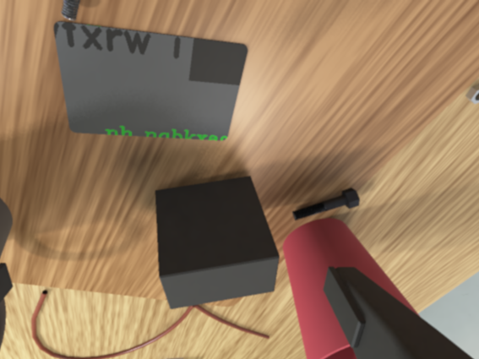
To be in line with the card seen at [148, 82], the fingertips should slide 1.7 cm left.
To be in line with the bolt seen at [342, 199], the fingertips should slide 11.0 cm right.
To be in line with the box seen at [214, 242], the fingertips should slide 1.6 cm right.
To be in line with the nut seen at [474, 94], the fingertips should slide 16.8 cm right.
